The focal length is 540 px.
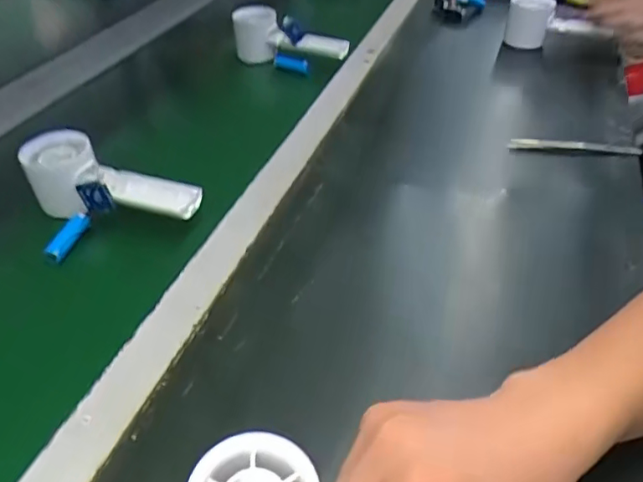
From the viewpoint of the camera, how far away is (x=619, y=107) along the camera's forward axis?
2.666 feet

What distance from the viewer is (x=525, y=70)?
2.528 feet

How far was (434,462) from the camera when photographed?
0.200 meters

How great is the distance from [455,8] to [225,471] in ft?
2.559

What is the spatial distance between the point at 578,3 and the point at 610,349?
70.2 centimetres

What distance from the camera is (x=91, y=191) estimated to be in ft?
1.430

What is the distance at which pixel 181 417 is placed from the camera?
1.078ft

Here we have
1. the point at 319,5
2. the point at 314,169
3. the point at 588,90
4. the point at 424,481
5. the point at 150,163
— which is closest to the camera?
the point at 424,481

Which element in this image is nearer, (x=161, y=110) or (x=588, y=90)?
(x=588, y=90)

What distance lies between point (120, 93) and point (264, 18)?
34.80 inches

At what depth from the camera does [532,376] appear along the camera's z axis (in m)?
0.268

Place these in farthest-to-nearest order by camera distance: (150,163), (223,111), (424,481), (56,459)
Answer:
1. (150,163)
2. (223,111)
3. (56,459)
4. (424,481)

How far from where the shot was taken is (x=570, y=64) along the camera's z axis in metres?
0.747

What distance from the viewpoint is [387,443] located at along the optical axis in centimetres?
21.1

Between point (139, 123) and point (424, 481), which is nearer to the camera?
point (424, 481)

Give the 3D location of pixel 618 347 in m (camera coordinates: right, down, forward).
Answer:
(0.161, 0.058, 0.293)

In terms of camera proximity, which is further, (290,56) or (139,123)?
(139,123)

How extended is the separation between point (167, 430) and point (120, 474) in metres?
0.034

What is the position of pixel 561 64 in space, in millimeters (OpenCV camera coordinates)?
(335, -247, 756)

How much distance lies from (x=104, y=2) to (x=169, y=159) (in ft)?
2.119

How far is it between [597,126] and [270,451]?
0.841 metres

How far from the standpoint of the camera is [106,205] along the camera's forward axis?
17.60 inches

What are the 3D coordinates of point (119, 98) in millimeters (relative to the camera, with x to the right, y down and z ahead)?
(-548, -387, 1467)
